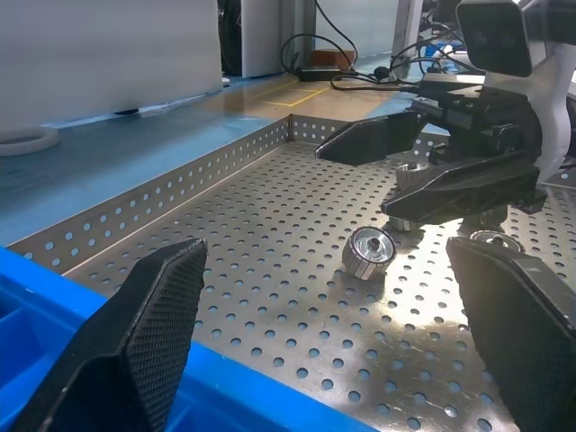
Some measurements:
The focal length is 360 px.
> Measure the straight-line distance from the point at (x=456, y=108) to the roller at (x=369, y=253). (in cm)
11.0
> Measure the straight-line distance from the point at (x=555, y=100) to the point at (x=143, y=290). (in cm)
22.3
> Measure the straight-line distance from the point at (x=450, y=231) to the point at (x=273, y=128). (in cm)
28.3
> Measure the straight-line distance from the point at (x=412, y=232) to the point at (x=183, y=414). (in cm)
24.3
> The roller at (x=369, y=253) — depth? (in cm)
25.5
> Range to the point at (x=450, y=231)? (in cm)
31.3
